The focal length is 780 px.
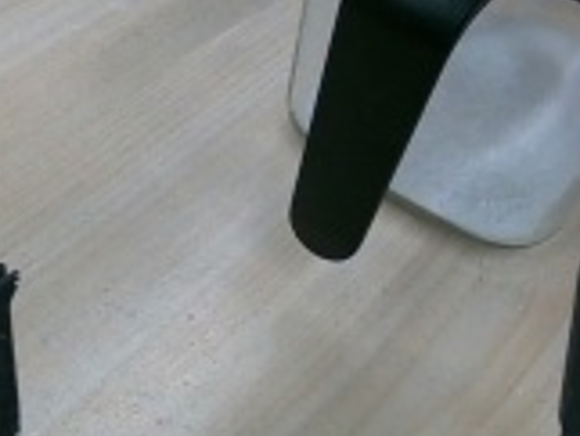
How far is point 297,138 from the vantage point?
196mm

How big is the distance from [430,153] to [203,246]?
0.172 feet

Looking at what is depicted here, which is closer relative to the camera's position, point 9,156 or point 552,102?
point 552,102

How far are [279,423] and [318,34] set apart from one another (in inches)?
3.12

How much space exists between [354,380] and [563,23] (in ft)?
0.248

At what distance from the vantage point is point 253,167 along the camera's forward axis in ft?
0.617

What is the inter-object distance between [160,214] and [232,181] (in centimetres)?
1.9

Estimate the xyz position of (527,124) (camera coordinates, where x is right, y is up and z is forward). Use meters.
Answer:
(0.045, 0.018, 0.155)

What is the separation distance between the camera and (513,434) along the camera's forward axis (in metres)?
0.155

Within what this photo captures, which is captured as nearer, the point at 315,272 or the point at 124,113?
the point at 315,272

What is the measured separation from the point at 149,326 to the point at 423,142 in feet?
0.224

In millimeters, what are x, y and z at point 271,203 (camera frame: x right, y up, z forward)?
(-5, 3, 181)

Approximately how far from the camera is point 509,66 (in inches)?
5.76

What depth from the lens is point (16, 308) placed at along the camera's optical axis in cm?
15.5

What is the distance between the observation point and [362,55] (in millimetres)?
122

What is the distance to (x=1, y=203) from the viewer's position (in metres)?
0.170

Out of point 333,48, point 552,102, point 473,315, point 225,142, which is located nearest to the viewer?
point 333,48

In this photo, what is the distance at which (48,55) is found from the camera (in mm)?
201

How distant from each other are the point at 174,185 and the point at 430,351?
68 mm

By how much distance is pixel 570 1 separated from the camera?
13.2cm

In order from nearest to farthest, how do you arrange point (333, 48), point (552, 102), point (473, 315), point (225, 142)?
point (333, 48)
point (552, 102)
point (473, 315)
point (225, 142)

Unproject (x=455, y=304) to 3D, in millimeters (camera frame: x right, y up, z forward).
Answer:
(35, -19, 172)

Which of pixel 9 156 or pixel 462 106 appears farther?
pixel 9 156
